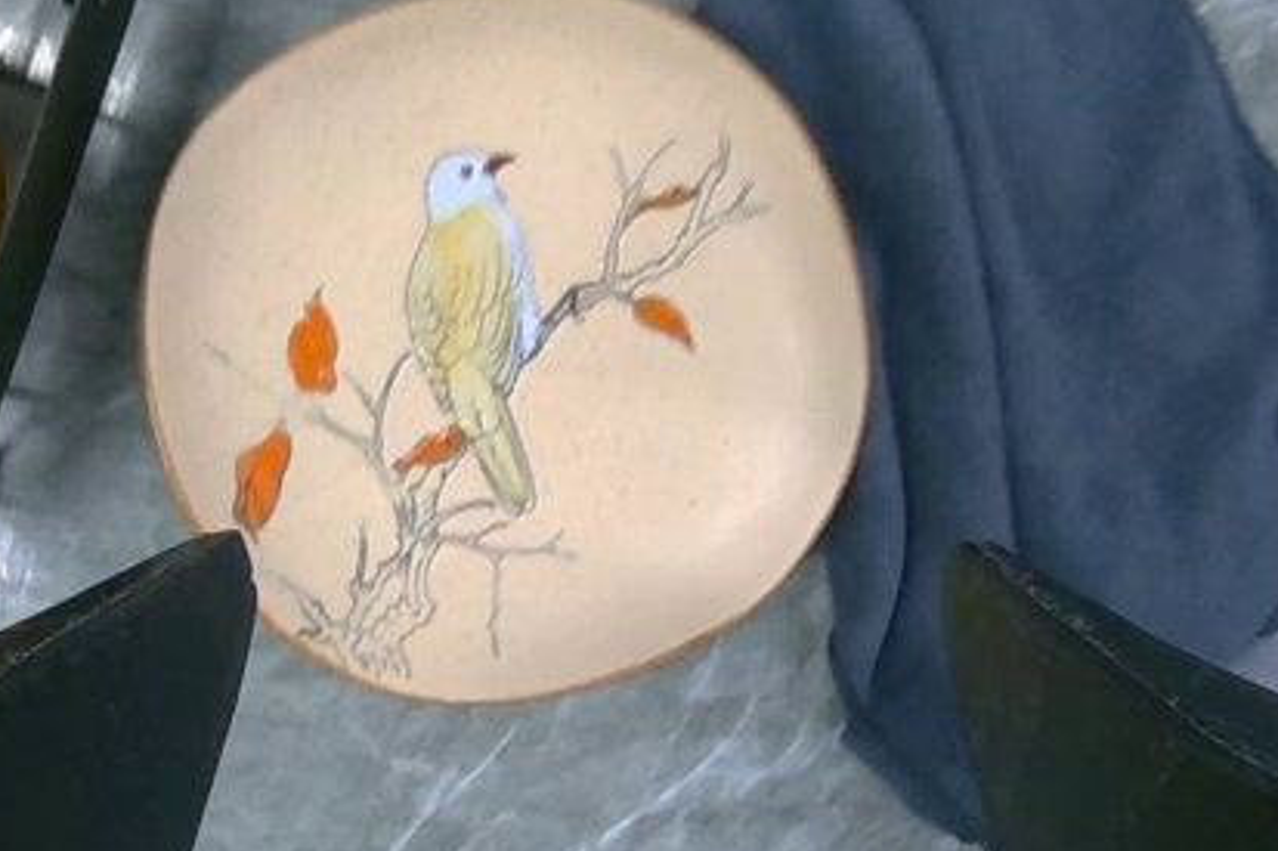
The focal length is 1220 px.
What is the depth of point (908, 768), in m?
0.379
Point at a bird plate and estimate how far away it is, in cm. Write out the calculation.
Location: (509, 341)
Opposite edges: (160, 443), (848, 237)
Apparent span = √((848 − 160)² + (443 − 237)²) = 718 px
Real span ≈ 19.8 cm
Distance = focal length × real span ÷ apparent span = 1220 × 19.8 ÷ 718 = 33.6 cm
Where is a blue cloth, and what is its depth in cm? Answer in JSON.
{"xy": [1081, 236], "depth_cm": 38.9}
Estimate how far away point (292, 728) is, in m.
0.366
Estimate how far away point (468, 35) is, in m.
0.330
